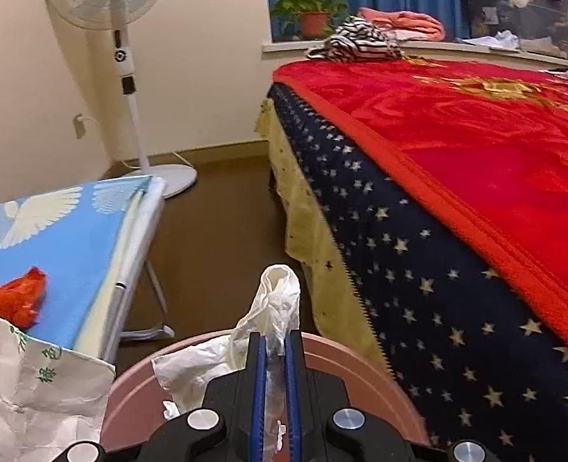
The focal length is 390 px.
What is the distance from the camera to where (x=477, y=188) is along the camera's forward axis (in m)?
0.235

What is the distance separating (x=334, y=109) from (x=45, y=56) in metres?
1.117

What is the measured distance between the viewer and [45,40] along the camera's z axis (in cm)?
102.8

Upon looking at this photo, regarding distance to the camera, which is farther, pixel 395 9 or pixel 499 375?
pixel 395 9

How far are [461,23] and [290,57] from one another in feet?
4.473

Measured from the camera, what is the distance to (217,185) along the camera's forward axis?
1529mm

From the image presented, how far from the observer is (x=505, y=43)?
169.6 centimetres

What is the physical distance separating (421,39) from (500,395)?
177.8 cm

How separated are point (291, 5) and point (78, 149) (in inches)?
45.29

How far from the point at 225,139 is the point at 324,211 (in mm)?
1349

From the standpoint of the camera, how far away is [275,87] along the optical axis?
1.009 metres

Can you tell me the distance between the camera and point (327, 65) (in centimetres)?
89.6

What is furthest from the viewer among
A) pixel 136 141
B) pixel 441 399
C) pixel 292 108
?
pixel 136 141

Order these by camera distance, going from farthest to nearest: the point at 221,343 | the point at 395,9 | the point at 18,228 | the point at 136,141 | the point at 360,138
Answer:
the point at 395,9 > the point at 136,141 > the point at 18,228 > the point at 360,138 > the point at 221,343

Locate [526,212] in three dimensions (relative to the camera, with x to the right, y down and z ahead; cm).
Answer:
(14.4, -1.3, 19.8)

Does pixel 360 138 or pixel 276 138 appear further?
pixel 276 138

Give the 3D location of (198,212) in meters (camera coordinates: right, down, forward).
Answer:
(-0.297, -0.067, 1.338)

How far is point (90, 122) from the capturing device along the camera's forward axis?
1438mm

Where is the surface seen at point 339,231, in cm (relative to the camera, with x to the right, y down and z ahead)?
(5.7, 0.0, 39.5)

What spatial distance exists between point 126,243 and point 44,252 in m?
0.141

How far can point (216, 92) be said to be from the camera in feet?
5.218

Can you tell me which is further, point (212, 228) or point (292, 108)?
point (212, 228)

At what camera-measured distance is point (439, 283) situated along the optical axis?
0.206 meters
